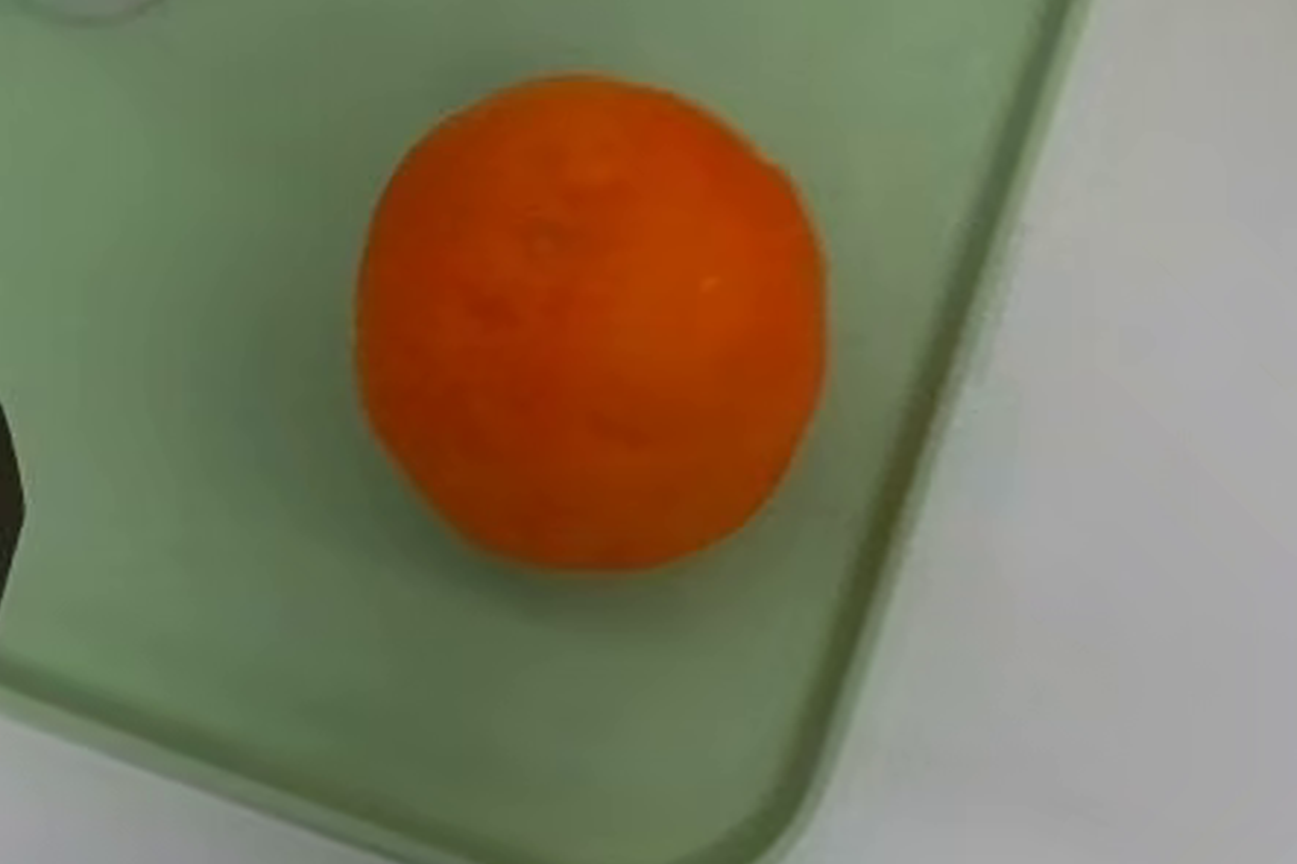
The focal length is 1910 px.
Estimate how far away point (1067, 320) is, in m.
0.33
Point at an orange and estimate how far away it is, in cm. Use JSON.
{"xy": [589, 355], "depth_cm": 26.4}
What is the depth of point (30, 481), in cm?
33.9
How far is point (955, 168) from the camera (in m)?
0.34
